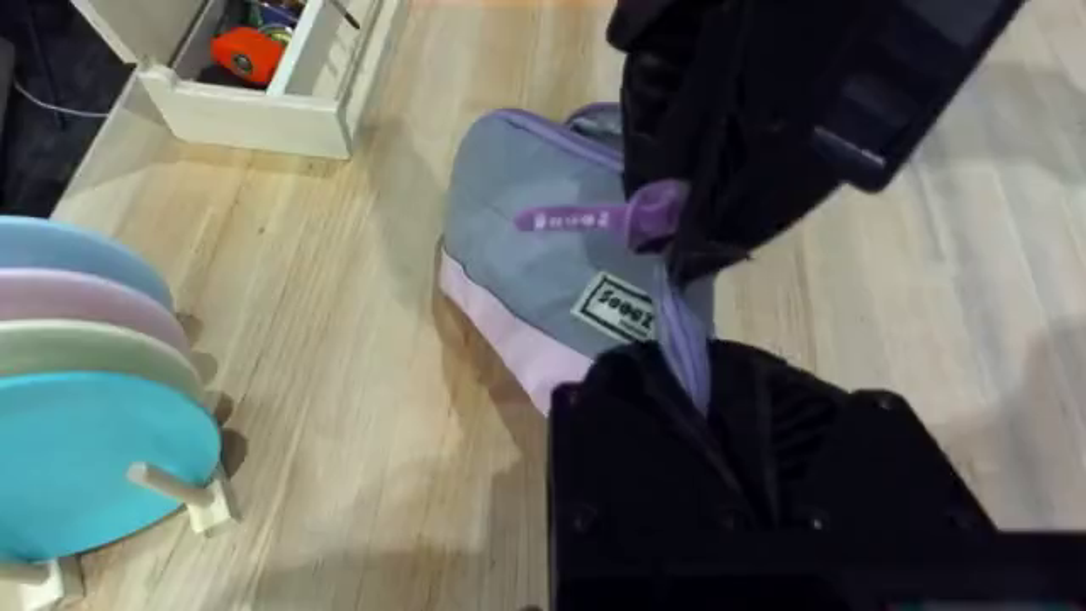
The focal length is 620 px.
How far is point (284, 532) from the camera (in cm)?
28.9
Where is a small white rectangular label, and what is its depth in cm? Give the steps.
Location: (613, 306)
Endpoints: (609, 332), (632, 285)
Span in pixels = √((632 - 609)² + (332 - 285)²) = 52 px
Actual span ≈ 1.7 cm
Distance from the camera = focal length × actual span / span in pixels = 620 × 1.7 / 52 = 20.3 cm
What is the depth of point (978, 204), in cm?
41.4
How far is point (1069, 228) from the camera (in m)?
0.41
